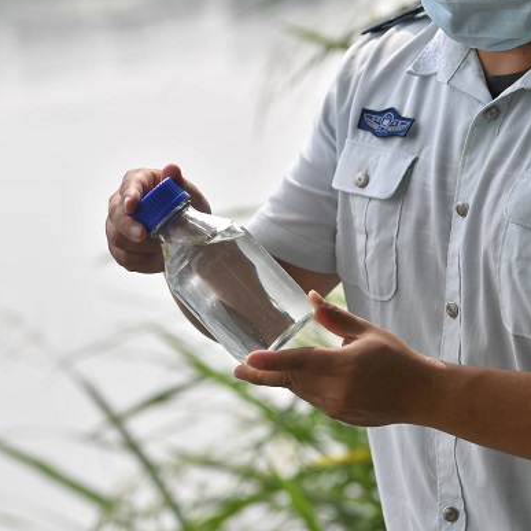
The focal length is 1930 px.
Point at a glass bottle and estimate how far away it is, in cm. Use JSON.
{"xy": [222, 275], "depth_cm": 198.4}
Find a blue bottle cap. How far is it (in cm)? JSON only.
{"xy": [159, 203], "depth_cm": 188.4}
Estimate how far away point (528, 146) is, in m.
1.898
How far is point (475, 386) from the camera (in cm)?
178.7
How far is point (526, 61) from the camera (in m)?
1.947
